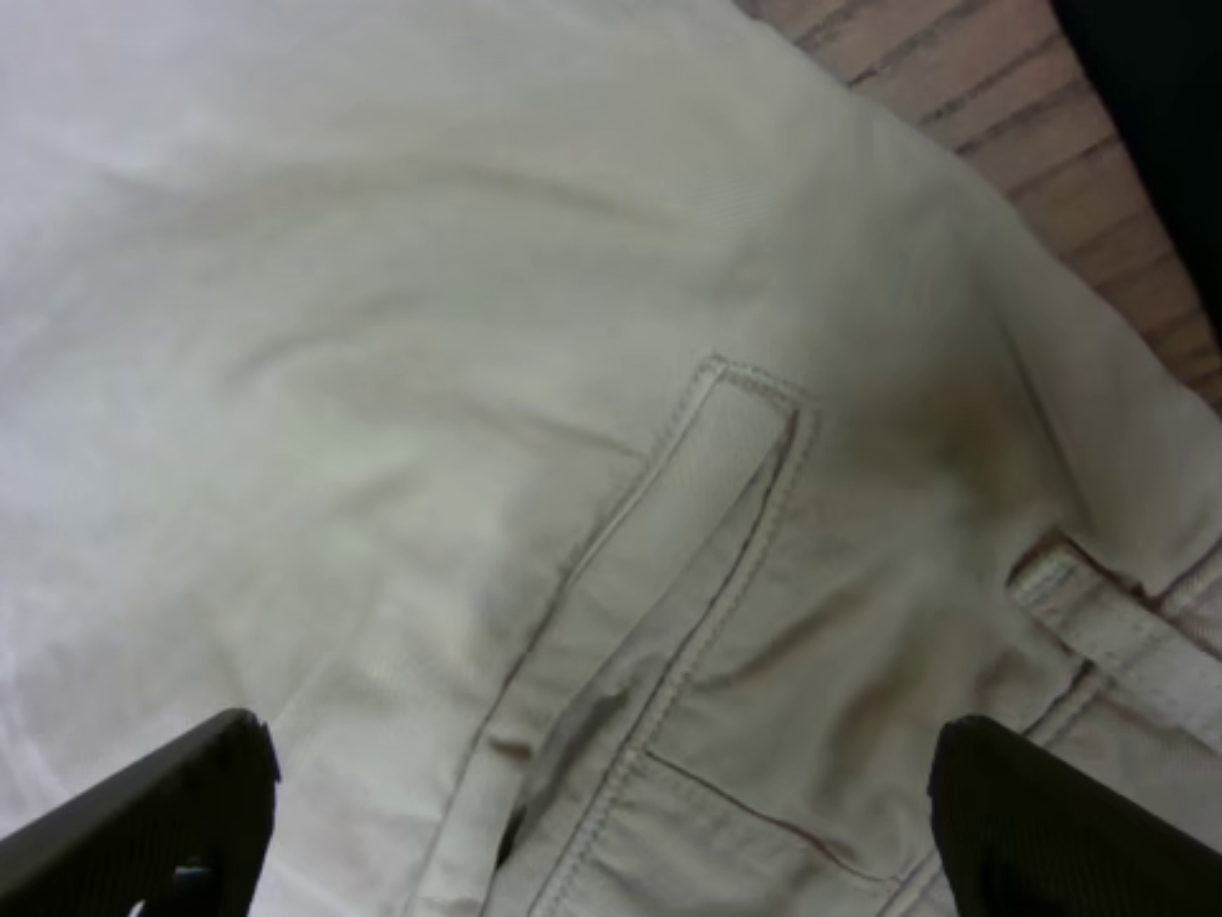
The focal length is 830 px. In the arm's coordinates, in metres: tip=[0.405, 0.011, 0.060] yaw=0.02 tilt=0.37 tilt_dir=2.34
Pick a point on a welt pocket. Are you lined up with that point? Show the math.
Welt pocket: pixel (686, 561)
Where the gripper would land: (691, 587)
Gap right in the picture ≈ -0.001 m
Gap up in the picture ≈ 0.005 m
Picture right, in the arm's axes = (cos(yaw), sin(yaw)) = (cos(0.02), sin(0.02)) = (1.000, 0.020)
Picture up, in the arm's axes = (-sin(yaw), cos(yaw)) = (-0.020, 1.000)
Move = gap right * picture right + gap up * picture up = -0.001 * (1.000, 0.020) + 0.005 * (-0.020, 1.000) = (-0.001, 0.005) m
New position = tip + move = (0.405, 0.011) + (-0.001, 0.005) = (0.404, 0.016) m
Length of the move = sqrt((-0.001)^2 + 0.005^2) = 0.005 m
Lined up (within 0.02 m)? 0.005 < 0.02, so yes
